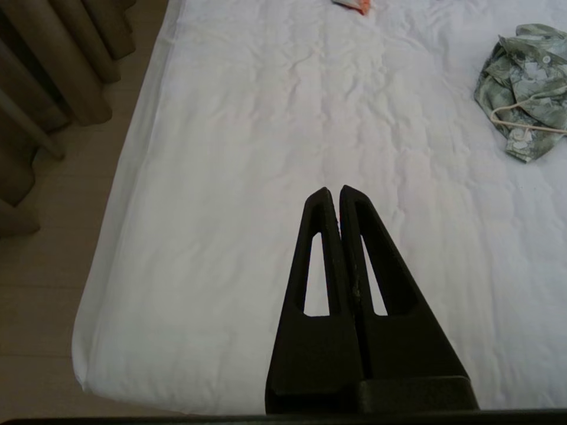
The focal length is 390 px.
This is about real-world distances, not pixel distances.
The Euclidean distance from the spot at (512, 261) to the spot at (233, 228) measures 17 inches.
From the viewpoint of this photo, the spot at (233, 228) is 23 inches away.
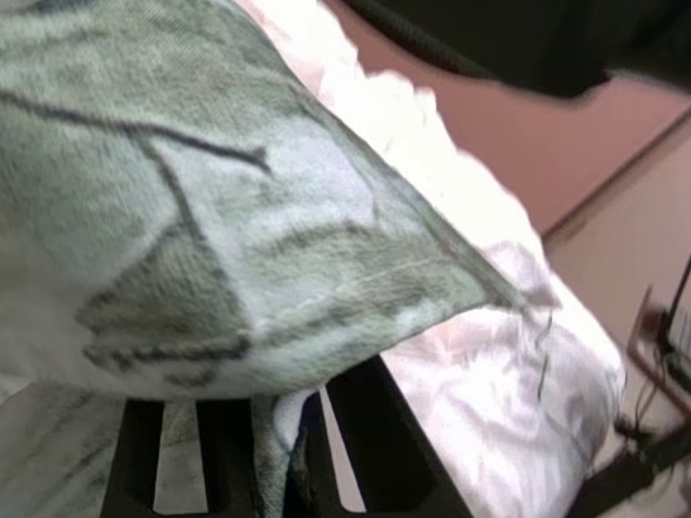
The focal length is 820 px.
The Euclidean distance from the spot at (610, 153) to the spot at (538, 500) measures 66 inches.
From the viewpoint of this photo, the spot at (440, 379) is 44 inches away.
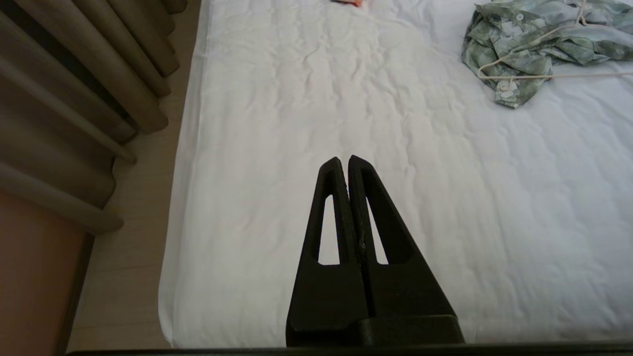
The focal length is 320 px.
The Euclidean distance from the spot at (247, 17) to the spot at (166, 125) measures 35 inches.
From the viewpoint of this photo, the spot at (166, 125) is 62 inches away.
